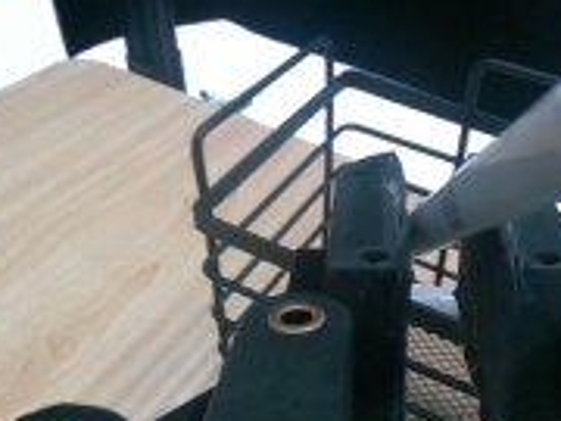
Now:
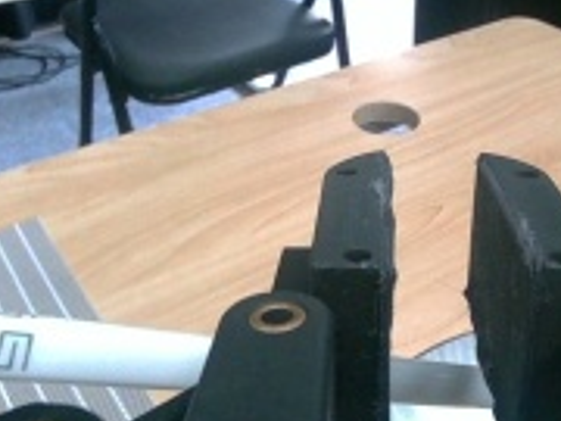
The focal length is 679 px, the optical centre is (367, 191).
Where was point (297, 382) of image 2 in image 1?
on the gripper
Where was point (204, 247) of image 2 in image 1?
out of view
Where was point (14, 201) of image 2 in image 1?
out of view
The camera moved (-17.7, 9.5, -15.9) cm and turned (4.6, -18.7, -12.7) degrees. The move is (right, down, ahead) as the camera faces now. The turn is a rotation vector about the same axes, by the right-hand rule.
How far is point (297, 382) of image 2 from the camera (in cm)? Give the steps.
Match in image 1: it moves with the camera, so can't triangulate
Depth ≈ 6.1 cm
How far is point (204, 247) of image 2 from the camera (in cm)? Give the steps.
Match in image 1: out of view, so can't triangulate
Depth ≈ 37.9 cm
